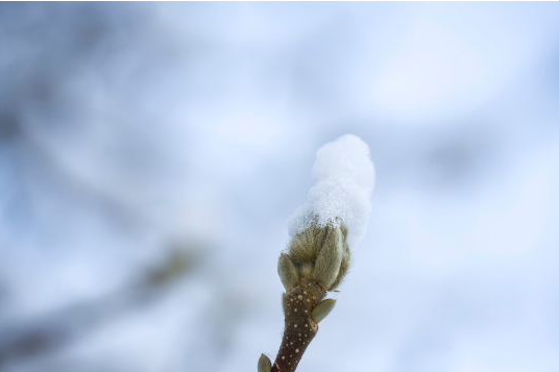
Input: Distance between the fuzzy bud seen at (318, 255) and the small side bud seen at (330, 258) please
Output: 2 mm
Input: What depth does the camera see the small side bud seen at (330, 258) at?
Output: 78 mm
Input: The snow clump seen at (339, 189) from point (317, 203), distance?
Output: 7 mm
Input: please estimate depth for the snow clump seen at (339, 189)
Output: 88 mm
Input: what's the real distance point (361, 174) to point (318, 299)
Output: 29 mm
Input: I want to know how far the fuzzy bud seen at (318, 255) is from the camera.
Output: 79 mm
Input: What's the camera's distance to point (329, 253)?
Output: 78 mm
